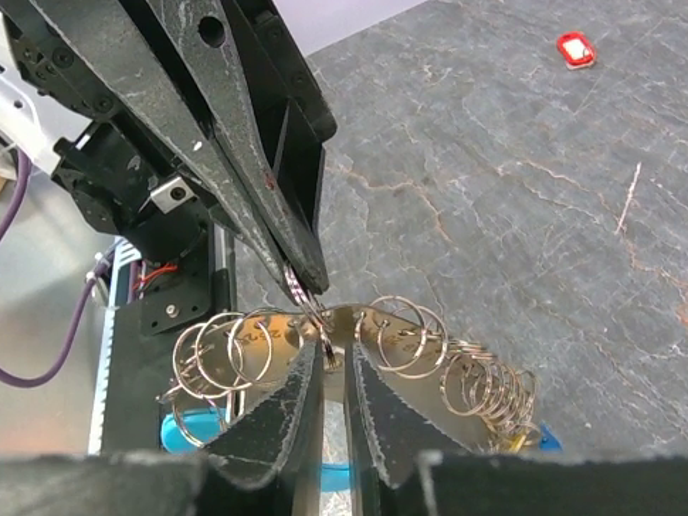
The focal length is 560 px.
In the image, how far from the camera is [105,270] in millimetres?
562

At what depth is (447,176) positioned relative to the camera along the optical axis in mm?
468

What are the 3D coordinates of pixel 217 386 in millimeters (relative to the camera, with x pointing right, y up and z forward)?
(-41, -41, 177)

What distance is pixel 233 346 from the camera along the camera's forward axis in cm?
17.3

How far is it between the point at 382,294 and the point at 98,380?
10.13 inches

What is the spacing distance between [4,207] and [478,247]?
61.9 centimetres

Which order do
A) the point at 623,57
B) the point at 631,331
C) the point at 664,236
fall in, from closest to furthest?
the point at 631,331, the point at 664,236, the point at 623,57

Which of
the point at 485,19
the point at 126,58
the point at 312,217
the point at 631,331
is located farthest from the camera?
the point at 485,19

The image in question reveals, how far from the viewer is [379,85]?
580mm

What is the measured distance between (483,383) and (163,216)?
0.366 metres

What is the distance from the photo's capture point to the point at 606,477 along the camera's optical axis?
0.108 feet

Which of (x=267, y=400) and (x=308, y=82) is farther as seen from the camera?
(x=308, y=82)

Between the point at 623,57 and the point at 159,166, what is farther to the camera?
the point at 623,57

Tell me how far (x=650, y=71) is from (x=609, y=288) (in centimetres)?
21.4

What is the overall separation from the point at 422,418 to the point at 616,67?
475 millimetres

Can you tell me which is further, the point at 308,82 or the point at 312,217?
the point at 308,82

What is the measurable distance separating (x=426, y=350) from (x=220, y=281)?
0.341 metres

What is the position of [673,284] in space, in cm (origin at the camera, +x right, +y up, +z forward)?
(20.4, -1.6, 34.2)

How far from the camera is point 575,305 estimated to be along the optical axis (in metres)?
0.357

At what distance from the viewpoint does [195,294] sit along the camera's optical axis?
47.7 centimetres

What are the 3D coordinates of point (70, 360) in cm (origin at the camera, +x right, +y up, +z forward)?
(-25.2, -9.4, 50.3)

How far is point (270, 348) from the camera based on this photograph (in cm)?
16.7

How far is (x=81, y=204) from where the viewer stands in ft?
1.422
